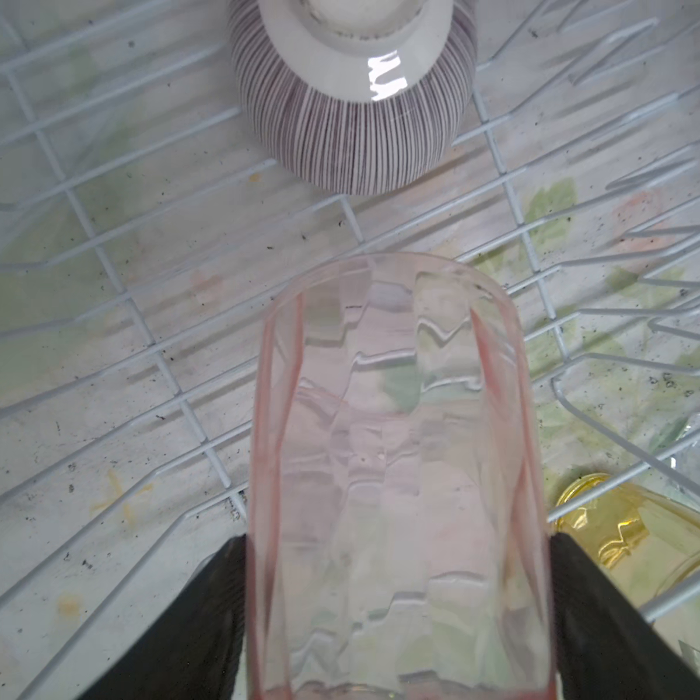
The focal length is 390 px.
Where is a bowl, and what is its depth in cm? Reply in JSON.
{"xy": [353, 76], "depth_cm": 13.9}
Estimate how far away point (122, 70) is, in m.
0.193
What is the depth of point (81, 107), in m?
0.191
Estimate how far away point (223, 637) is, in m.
0.079
